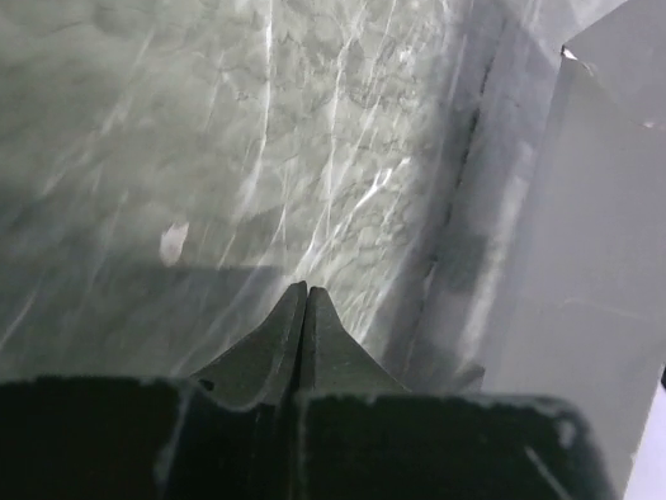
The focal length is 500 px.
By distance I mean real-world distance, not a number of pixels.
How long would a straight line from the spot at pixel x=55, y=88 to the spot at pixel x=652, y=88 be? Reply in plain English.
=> approx 166 mm
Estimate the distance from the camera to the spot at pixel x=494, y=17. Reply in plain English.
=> About 244 mm.
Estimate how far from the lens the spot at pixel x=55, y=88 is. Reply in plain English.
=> That's 91 mm.
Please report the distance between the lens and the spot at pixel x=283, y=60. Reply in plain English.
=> I'd say 137 mm.
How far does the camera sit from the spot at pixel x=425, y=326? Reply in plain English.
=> Maybe 291 mm.
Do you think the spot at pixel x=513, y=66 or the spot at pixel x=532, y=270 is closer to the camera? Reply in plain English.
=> The spot at pixel x=532, y=270 is closer to the camera.
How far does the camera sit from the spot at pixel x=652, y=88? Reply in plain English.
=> 153 mm, roughly.
